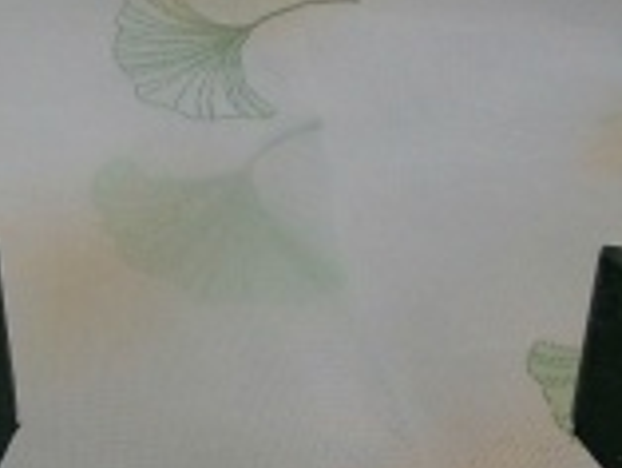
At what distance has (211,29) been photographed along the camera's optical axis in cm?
22.4

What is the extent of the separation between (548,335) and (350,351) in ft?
0.129

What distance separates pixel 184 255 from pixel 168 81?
5.4cm

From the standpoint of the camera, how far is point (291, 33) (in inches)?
8.82

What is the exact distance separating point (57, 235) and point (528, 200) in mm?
102

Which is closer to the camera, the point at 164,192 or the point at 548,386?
the point at 548,386

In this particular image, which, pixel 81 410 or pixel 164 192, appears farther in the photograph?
pixel 164 192

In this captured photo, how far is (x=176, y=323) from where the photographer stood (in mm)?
165

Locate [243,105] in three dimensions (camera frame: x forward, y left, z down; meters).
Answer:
(0.206, 0.016, -0.030)

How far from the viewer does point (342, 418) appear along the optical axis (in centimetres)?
15.5

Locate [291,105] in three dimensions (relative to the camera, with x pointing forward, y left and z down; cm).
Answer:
(20.7, 0.5, -3.0)

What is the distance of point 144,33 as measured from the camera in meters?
0.221

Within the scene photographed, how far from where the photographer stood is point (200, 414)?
6.01 inches

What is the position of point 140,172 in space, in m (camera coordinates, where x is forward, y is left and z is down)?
(0.190, 0.038, -0.013)

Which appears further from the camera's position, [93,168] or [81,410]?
[93,168]

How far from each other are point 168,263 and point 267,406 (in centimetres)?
3.8

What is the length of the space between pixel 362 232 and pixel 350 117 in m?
0.035

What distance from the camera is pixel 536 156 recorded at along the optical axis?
0.202 metres

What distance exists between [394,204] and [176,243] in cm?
4.8

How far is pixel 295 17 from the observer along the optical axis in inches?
9.01

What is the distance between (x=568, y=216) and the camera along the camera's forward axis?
0.191 metres
